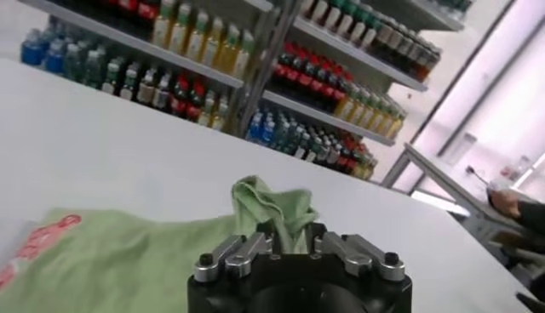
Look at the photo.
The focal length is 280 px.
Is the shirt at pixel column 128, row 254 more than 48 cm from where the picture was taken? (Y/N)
N
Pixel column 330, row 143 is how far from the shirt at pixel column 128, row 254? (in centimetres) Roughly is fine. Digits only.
148
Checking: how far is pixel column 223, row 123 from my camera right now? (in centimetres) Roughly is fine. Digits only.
140
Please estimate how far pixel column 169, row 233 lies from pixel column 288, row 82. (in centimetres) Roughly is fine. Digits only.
120
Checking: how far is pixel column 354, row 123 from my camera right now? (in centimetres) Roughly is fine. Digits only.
156
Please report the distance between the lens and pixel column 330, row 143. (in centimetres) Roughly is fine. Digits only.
165
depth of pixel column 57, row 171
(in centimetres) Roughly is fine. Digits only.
31
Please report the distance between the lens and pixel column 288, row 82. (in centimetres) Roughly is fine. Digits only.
139
